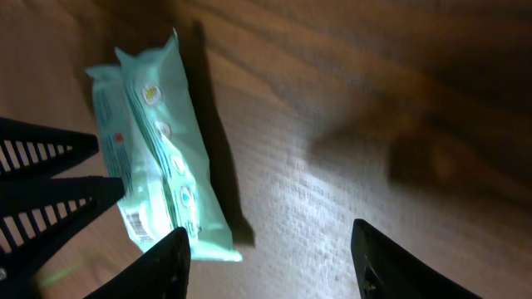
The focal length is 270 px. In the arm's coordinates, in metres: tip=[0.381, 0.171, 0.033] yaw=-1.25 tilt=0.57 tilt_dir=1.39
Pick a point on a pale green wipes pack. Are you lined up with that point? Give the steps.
Pale green wipes pack: pixel (154, 150)
Where the gripper would land: (307, 206)
Offset right in the image ≈ -0.079 m
Offset up in the image ≈ 0.024 m
Image right, in the arm's axes = (cos(yaw), sin(yaw)) = (cos(-1.25), sin(-1.25)) = (0.315, -0.949)
Image up, in the arm's axes = (-sin(yaw), cos(yaw)) = (0.949, 0.315)
Move = offset right * image right + offset up * image up = -0.079 * (0.315, -0.949) + 0.024 * (0.949, 0.315) = (-0.002, 0.083) m
Target = tip + move = (0.381, 0.171) + (-0.002, 0.083) = (0.379, 0.254) m
Distance to move = sqrt((-0.002)^2 + 0.083^2) = 0.083 m
Lined up (within 0.02 m)? 0.083 >= 0.02, so no
